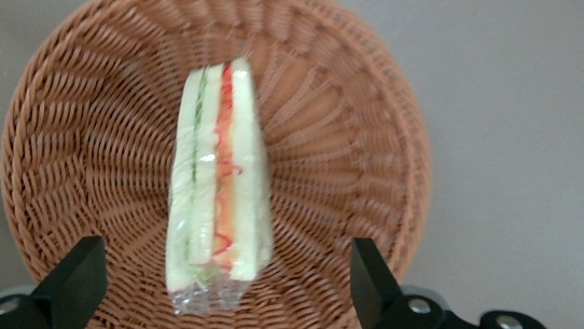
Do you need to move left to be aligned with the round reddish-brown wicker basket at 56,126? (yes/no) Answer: yes
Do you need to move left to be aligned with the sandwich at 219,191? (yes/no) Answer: yes
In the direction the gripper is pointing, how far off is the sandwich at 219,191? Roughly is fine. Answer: about 7 centimetres
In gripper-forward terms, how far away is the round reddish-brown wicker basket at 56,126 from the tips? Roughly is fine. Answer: about 14 centimetres
